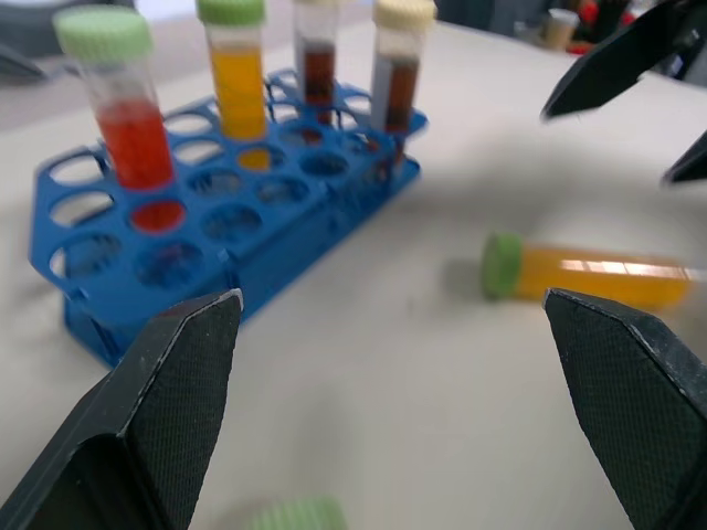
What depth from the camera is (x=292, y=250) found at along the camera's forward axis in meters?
0.232

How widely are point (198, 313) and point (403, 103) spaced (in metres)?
0.234

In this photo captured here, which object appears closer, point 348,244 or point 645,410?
point 645,410

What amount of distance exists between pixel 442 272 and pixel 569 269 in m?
0.066

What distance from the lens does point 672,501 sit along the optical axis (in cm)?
6.2

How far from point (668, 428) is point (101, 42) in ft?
0.696

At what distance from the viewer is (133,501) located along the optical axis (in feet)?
0.196

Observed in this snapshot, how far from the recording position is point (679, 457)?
2.38 inches

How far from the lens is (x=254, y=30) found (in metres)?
0.229

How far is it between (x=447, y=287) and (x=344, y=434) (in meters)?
0.103

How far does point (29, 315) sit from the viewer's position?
207 mm

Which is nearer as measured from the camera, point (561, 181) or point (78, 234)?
point (78, 234)

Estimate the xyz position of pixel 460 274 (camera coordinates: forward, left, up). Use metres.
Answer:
(0.249, -0.060, -0.004)

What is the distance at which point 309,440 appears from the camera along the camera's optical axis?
0.171 m

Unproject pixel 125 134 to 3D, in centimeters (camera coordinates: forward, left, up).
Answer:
(20.1, 10.6, 6.2)

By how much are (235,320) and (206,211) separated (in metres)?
0.124

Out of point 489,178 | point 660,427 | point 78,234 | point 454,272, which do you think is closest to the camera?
point 660,427

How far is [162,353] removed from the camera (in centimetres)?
6.6

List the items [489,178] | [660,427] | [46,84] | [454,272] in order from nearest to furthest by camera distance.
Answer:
[660,427] → [454,272] → [489,178] → [46,84]

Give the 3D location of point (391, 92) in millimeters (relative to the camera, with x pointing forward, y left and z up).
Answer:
(270, -23, 108)

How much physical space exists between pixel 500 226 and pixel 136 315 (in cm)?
21.9

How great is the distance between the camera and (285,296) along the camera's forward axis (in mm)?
231

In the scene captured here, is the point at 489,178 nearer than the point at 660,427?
No
